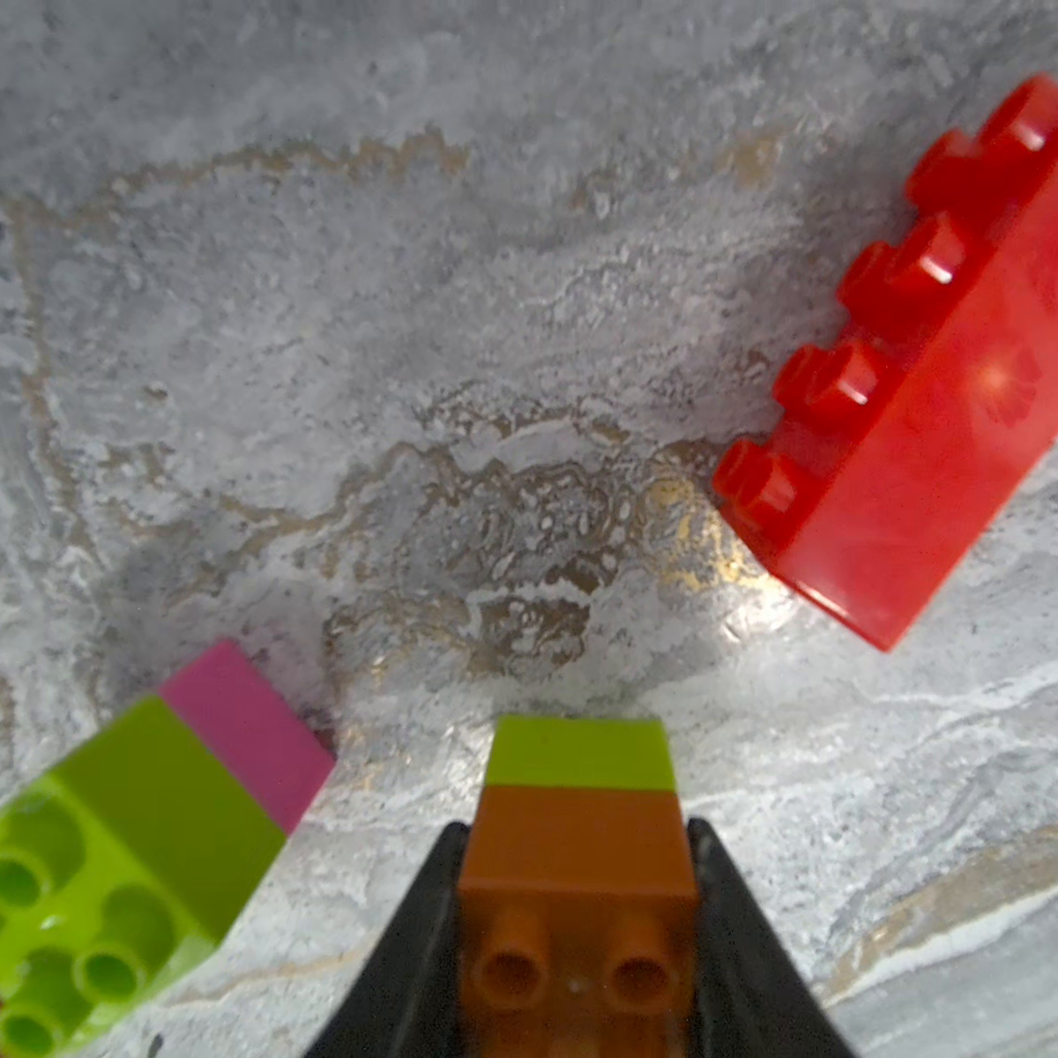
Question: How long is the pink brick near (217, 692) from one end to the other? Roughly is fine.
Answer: roughly 3 cm

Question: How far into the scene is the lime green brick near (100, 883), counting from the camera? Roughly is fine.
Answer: roughly 8 cm

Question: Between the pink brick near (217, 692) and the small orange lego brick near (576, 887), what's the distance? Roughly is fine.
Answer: roughly 7 cm

